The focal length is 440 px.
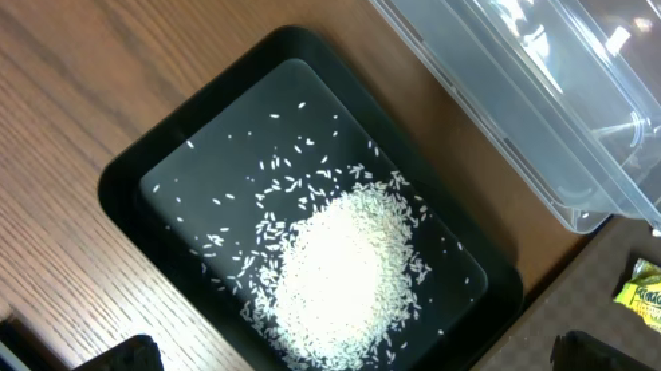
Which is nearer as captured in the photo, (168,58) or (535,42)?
(168,58)

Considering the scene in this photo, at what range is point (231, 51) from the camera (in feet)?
1.127

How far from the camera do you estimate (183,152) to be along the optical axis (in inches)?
13.09

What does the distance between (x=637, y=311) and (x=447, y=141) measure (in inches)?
8.88

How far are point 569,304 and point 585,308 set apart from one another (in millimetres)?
16

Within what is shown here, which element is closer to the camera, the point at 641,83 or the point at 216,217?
the point at 216,217

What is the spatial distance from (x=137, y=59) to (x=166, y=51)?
0.022 m

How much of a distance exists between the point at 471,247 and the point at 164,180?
24.5 cm

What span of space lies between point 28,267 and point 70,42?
16.7cm

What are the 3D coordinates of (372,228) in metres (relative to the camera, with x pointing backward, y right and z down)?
(-0.343, 0.033, 0.034)

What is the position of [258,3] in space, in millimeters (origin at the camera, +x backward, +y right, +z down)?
(-348, -56, -142)

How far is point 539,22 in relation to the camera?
0.368 metres

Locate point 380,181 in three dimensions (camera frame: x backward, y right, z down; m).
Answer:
(-0.346, 0.040, -0.003)

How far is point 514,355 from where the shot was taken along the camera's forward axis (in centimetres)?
34.8

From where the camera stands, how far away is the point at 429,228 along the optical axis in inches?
13.71

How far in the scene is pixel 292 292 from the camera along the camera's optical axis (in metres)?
0.333

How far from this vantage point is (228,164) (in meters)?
0.335

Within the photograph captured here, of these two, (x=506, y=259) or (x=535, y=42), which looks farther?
(x=535, y=42)

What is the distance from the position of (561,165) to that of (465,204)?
0.256ft

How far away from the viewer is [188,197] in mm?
331

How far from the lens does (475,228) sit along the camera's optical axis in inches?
13.42
